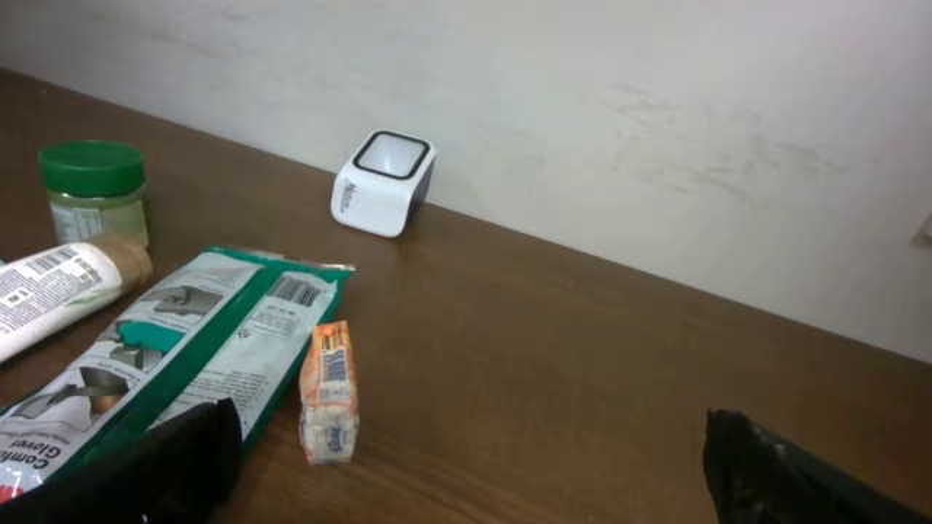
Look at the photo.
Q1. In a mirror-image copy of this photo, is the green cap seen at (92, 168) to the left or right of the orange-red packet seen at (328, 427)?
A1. right

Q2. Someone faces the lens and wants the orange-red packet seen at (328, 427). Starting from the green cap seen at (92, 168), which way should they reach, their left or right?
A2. left

